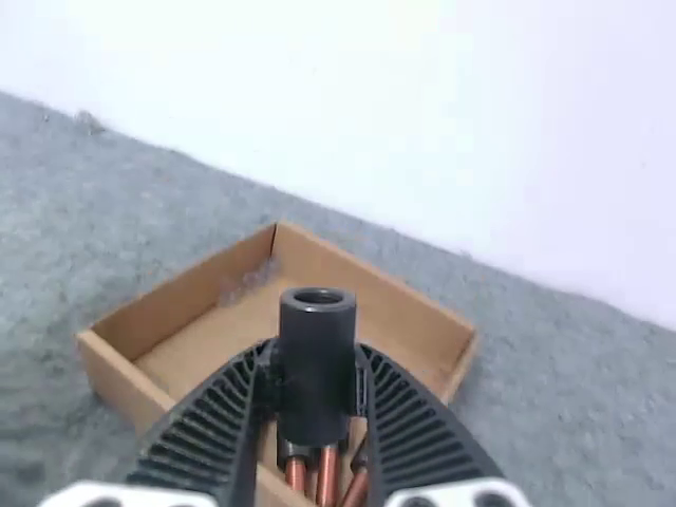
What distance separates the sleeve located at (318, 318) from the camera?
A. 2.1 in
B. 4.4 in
B
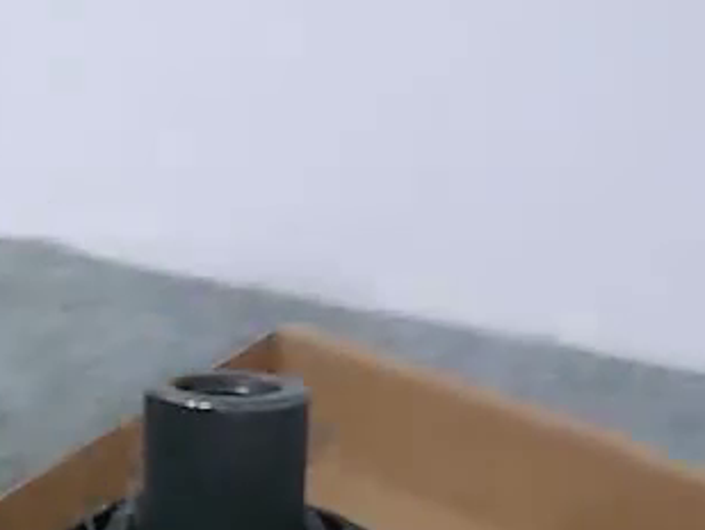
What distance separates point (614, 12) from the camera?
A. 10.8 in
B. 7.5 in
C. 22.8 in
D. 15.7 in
D
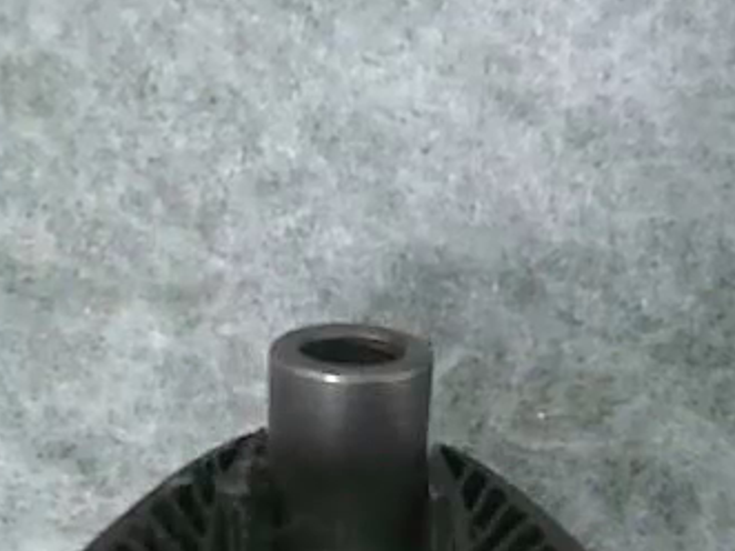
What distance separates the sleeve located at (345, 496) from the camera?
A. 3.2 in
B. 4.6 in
B
